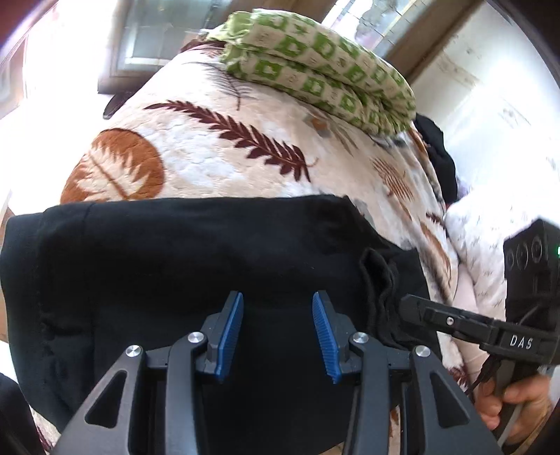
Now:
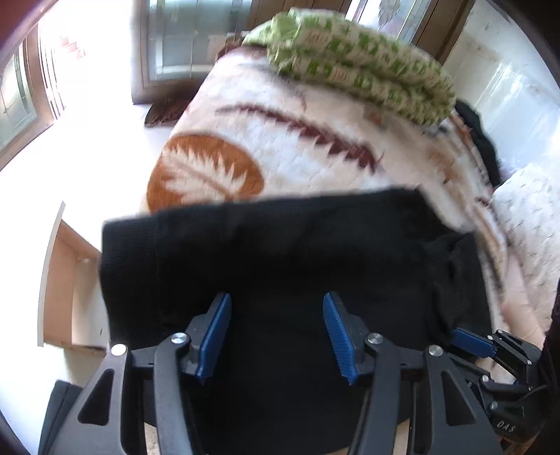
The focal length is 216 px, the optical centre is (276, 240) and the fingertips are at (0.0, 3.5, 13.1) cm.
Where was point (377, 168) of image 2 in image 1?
[304, 175]
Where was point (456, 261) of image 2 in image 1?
[391, 277]
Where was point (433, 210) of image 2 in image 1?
[367, 223]
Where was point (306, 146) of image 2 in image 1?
[223, 148]
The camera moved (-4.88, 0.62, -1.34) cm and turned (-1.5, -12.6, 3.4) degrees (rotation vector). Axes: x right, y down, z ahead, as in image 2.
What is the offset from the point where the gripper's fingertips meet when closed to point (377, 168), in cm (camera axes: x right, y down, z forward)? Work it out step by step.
Same point in image 1: (304, 175)
Lens distortion: too large to triangulate
Depth ≈ 23.9 cm
Right of the camera ≈ 12.8 cm
Down from the camera ≈ -9.2 cm
Offset = (right, down, depth) - fingertips = (12.8, -9.2, 23.9) - (0.0, 3.5, 13.1) = (12.8, -12.7, 10.8) cm
If I closed now, would that point be between the fingertips? no
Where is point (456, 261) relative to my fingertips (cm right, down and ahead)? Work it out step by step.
Same point in image 1: (391, 277)
Lens distortion: too large to triangulate
Depth ≈ 16.3 cm
Right of the camera ≈ 18.6 cm
Down from the camera ≈ 2.1 cm
Offset = (right, down, depth) - fingertips = (18.6, 2.1, 16.3) - (0.0, 3.5, 13.1) = (18.6, -1.4, 3.2) cm
If I closed now, would that point be between the fingertips? no
